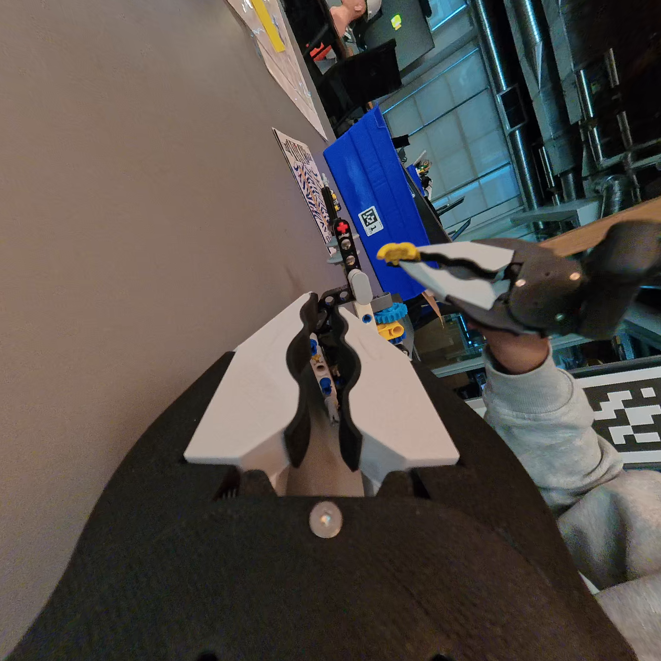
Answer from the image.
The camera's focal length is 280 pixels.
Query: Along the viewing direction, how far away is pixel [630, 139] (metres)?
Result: 3.020 m
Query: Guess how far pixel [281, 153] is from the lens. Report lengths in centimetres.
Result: 29.6 cm
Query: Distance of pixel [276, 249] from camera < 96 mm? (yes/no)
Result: No
